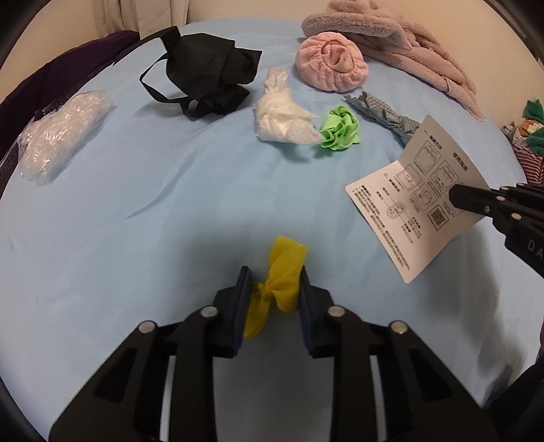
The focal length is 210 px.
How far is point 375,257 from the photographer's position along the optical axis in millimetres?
129

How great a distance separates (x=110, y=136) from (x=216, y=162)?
14.6 centimetres

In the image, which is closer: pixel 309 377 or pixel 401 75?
pixel 309 377

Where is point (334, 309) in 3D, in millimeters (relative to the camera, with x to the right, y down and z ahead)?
(25, 37, 78)

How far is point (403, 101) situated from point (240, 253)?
1.043 ft

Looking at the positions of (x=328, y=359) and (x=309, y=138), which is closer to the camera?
(x=328, y=359)

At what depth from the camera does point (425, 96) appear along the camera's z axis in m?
0.274

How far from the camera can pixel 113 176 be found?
0.143m

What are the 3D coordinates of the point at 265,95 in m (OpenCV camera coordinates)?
(-0.007, -0.099, 0.144)

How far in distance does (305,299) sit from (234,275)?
0.049m

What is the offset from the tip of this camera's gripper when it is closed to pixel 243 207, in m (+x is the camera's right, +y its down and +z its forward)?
(-0.020, -0.044, 0.008)

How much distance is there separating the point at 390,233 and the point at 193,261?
13.8 centimetres

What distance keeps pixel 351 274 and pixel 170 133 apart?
0.629 feet

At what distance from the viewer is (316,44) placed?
0.558 ft

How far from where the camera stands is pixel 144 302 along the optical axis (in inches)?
4.17

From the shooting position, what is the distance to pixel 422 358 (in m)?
0.046

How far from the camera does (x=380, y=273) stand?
0.125m

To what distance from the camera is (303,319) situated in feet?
0.286

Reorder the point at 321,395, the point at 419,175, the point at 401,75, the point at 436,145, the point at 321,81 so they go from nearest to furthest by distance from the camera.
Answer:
the point at 321,395 < the point at 436,145 < the point at 419,175 < the point at 321,81 < the point at 401,75

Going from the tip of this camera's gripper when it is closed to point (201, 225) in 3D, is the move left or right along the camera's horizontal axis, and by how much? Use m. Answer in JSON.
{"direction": "left", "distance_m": 0.047}

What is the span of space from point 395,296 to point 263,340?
0.092 m

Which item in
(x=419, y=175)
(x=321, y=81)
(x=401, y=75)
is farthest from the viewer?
(x=401, y=75)

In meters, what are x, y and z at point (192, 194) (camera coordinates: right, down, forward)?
(-0.058, -0.019, 0.140)

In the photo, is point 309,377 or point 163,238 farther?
point 163,238

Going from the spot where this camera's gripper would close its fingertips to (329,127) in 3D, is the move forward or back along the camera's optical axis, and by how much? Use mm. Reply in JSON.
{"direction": "forward", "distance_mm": 31}

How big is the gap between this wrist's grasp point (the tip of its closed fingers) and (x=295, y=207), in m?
0.048

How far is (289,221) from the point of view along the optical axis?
0.447ft
